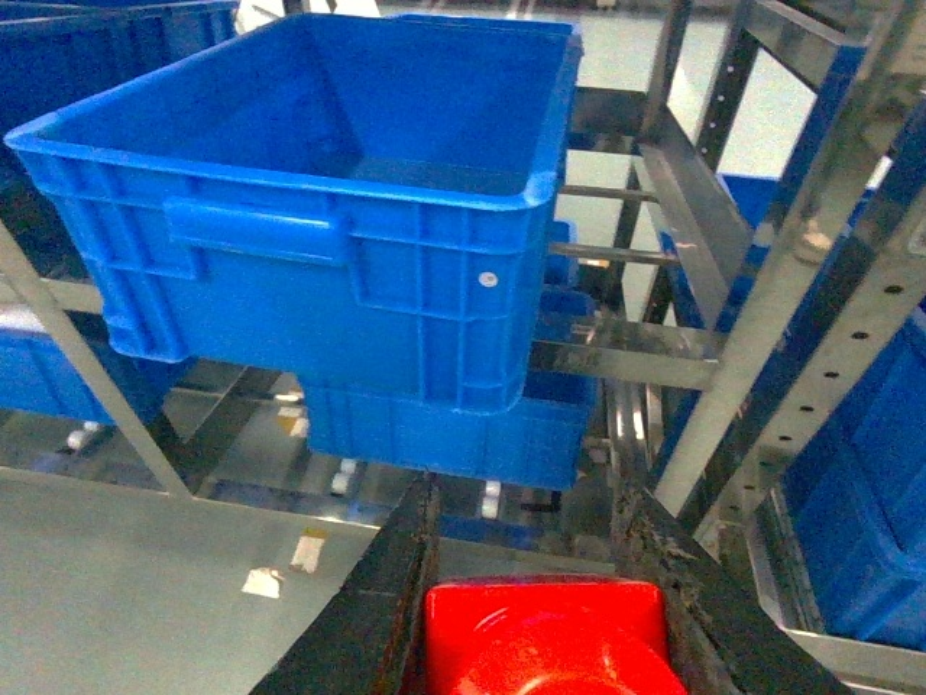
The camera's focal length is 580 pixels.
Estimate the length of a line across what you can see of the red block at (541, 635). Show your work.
Real size ≈ 3.2 cm
Endpoints: (426, 635), (666, 635)
Size in the image = 666 - 426 = 240 px
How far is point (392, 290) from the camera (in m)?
0.353
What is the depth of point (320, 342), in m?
0.395
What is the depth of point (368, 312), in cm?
36.8
